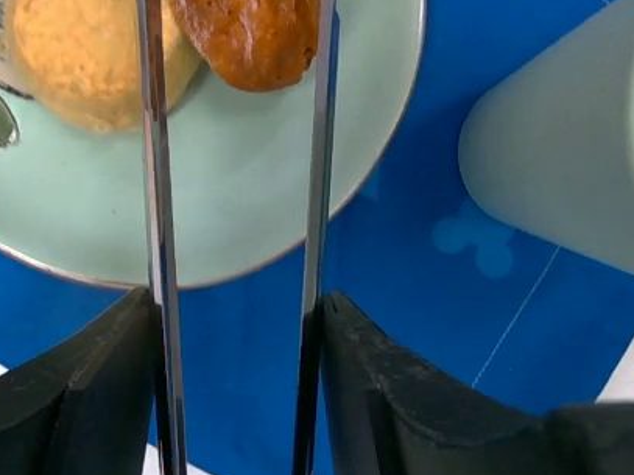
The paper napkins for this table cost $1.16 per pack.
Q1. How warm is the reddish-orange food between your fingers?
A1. I can't tell its temperature from a photo.

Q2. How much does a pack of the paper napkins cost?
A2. A pack of the paper napkins costs $1.16.

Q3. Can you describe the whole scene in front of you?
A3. I see a pale green plate with a thin dark rim, holding a round tan item like a bun and a glossy reddish-orange piece of food. A pale cup-like object is at the right, and everything is on a blue patterned surface. My two dark gripper fingers with shiny metallic edges reach over the plate.

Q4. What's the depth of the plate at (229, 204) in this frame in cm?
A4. 22.3 cm

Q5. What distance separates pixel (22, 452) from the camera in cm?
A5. 6.4 cm

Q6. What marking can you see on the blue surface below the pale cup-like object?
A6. A lighter blue, rounded blotchy shape

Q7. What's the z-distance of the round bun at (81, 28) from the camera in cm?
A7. 17.9 cm

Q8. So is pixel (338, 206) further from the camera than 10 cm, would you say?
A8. yes

